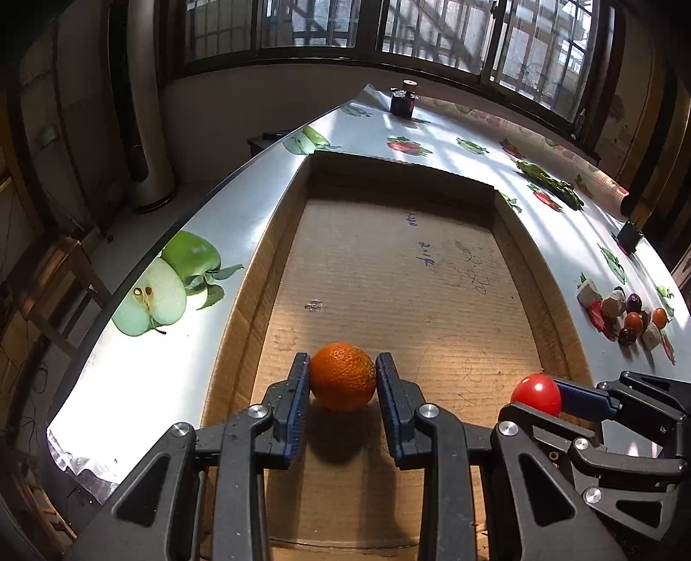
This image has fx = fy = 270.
Question: How far does the spot at pixel (502, 296) lie from the point of view of this shot in centimeters?
Answer: It's roughly 18.7cm from the lens.

Question: How far does the spot at pixel (531, 329) lie from the point of view of this shot in centimeters?
Answer: It's roughly 16.7cm from the lens.

Question: How far does the spot at pixel (470, 204) lie from the point of view of this shot in centimeters?
Answer: It's roughly 25.9cm from the lens.

